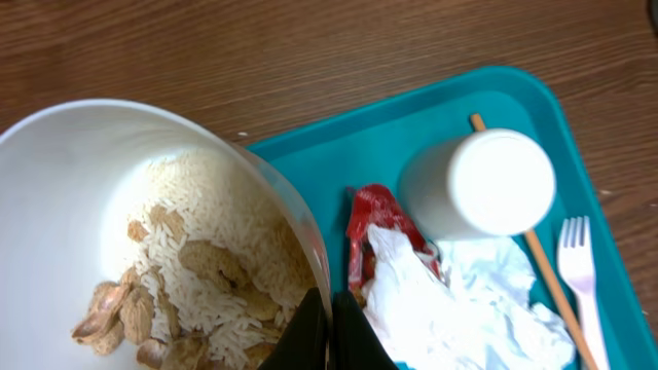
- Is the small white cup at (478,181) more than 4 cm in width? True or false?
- true
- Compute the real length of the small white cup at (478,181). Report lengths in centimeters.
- 9.0 cm
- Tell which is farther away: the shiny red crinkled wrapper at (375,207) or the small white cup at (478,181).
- the shiny red crinkled wrapper
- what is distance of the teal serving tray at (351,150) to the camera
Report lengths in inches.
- 10.1 in
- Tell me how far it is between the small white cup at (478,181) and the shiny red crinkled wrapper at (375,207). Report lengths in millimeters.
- 68 mm
